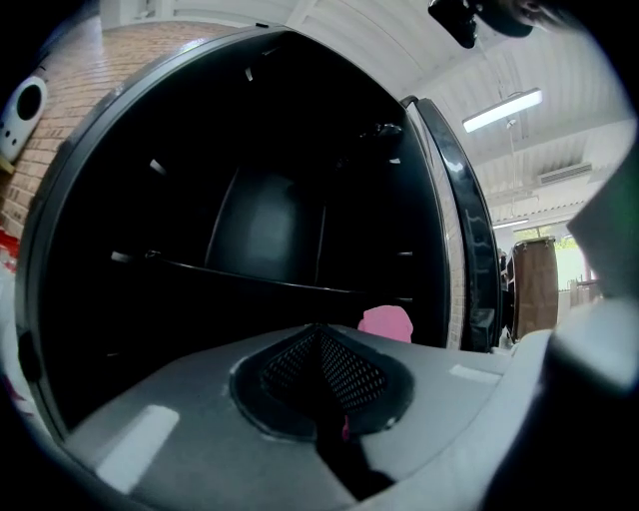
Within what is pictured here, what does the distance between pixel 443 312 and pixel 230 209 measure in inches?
17.52

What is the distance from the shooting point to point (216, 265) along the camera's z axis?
0.29 m

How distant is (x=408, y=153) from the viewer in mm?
239

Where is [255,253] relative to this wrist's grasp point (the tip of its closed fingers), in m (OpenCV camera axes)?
(-0.161, -0.051, 0.231)

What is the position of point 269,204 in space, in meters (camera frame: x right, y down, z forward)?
(-0.133, -0.127, 0.377)

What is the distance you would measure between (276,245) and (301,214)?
0.388 feet

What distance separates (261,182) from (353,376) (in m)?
0.43

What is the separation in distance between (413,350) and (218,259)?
35.5 cm

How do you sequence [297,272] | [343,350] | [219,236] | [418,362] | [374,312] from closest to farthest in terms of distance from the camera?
[418,362] < [343,350] < [374,312] < [219,236] < [297,272]

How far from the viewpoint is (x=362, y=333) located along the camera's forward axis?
0.09m

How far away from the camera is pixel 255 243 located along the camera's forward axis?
34.5 cm

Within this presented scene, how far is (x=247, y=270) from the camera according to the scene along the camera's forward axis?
32.4cm

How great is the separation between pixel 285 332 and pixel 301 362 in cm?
2.4

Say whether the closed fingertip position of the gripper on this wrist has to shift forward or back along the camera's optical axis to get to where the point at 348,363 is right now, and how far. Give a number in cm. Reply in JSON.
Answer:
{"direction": "back", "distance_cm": 3.4}

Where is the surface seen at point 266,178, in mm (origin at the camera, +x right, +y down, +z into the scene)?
(-148, -204, 379)

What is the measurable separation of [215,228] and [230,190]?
0.10 metres

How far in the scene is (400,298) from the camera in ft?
0.66

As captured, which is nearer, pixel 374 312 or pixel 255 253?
pixel 374 312

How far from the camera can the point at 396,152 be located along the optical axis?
0.26 meters

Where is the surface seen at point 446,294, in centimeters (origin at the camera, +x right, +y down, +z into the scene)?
(16.3, 5.5, 15.7)

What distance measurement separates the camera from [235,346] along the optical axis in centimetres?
6.8

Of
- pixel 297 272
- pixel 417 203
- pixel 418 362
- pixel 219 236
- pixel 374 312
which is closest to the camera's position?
pixel 418 362

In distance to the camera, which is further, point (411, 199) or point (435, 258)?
point (411, 199)

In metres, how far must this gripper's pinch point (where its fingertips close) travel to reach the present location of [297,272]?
0.29

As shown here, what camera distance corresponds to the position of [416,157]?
0.22 metres

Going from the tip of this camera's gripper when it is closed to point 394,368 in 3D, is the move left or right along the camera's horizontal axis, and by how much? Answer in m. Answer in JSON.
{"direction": "right", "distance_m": 0.024}

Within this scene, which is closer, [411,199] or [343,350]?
[343,350]
